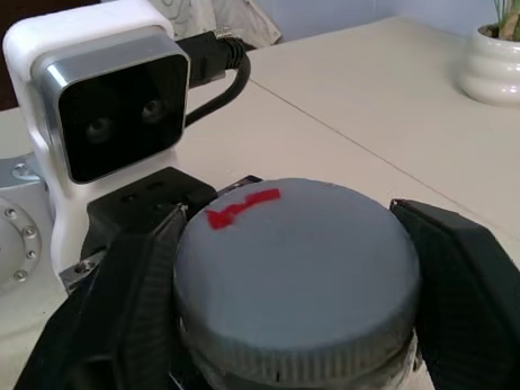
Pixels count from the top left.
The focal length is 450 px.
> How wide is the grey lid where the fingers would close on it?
about 4.3 centimetres
